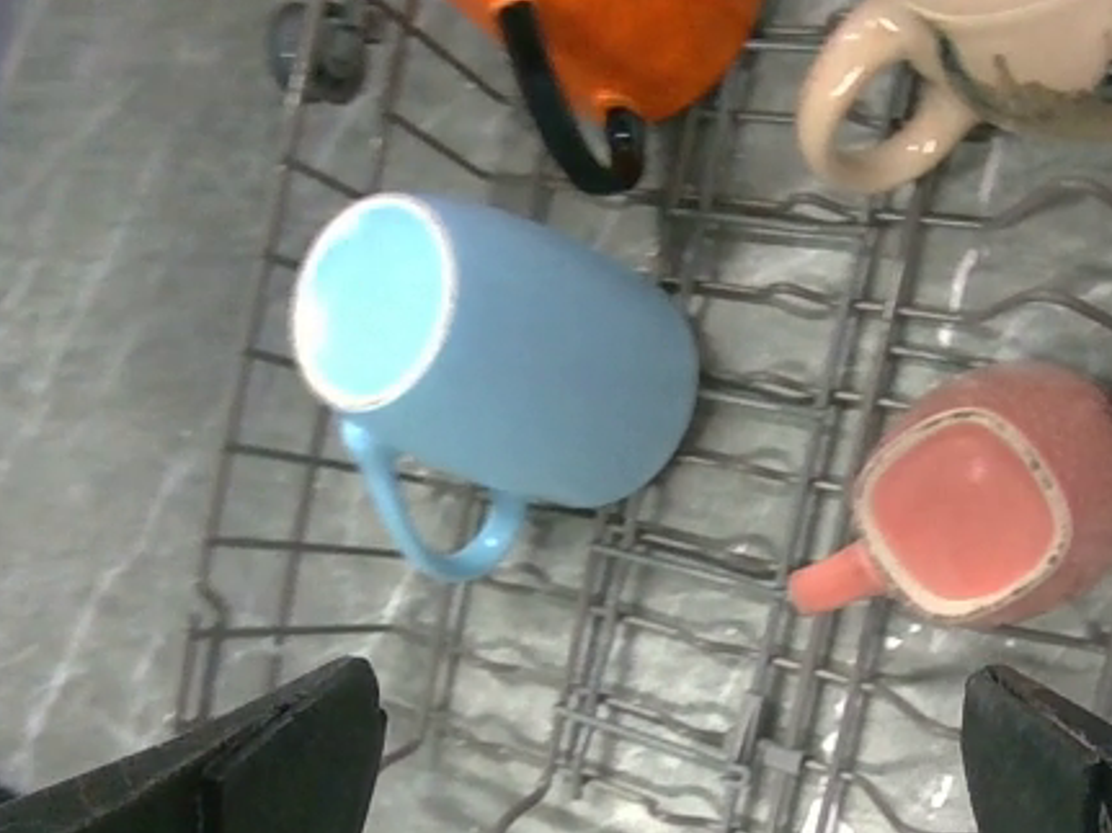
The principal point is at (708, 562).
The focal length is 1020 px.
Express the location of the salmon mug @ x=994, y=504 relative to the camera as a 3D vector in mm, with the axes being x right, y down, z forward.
(60, -12, 212)

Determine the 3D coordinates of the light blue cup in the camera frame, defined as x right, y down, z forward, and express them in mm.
(-57, -54, 259)

